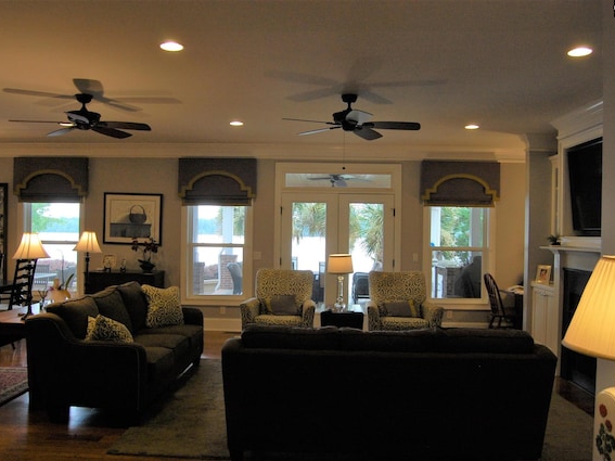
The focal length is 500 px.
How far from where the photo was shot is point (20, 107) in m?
5.05

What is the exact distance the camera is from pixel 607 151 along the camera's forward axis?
7.75ft

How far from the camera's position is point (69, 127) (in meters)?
4.59

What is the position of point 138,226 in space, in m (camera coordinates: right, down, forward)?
(-2.49, -0.06, 7.32)

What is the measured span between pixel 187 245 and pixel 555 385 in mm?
5001

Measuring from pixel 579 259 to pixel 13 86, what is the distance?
212 inches

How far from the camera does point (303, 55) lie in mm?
3383

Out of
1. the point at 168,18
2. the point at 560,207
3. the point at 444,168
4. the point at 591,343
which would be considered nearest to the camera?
the point at 591,343

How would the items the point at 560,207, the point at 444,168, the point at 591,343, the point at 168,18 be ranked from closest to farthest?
the point at 591,343, the point at 168,18, the point at 560,207, the point at 444,168

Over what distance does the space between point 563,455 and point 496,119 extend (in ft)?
10.9

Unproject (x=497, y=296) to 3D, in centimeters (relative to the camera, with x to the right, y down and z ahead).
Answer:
(250, 87, 662)

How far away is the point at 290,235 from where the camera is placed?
23.9 feet

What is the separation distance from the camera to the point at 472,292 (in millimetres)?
7400

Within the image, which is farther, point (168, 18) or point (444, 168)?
point (444, 168)

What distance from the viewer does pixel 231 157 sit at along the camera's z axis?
718 cm

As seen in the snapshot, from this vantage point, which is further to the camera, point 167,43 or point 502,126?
point 502,126

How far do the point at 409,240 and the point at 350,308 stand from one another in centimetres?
191

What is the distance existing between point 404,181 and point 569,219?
8.37 feet

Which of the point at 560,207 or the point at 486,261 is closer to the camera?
the point at 560,207

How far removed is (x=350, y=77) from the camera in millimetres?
3861

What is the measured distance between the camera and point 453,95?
14.3 feet

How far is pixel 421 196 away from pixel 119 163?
4435 millimetres

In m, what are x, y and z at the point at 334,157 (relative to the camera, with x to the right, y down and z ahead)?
(0.39, -1.05, 7.23)
